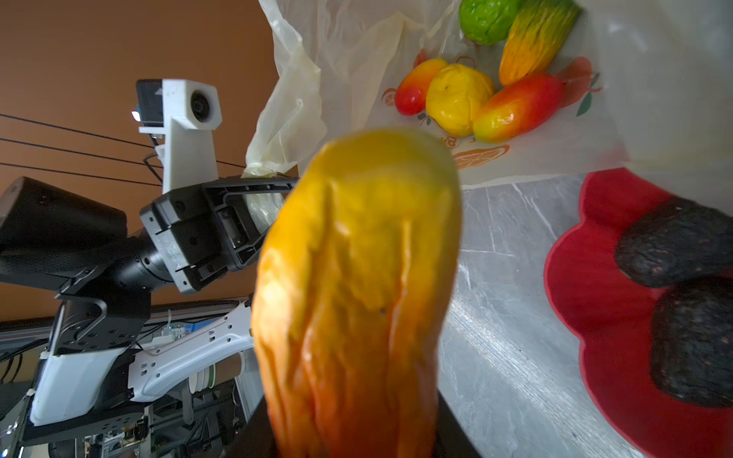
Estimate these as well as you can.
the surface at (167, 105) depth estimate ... 0.19 m
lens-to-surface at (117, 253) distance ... 0.20 m
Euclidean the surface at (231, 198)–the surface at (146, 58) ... 0.45 m
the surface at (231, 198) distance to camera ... 0.20 m
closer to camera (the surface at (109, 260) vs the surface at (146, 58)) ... The surface at (109, 260)
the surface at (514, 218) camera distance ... 0.28 m
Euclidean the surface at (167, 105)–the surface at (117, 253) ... 0.12 m
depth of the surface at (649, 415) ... 0.18 m
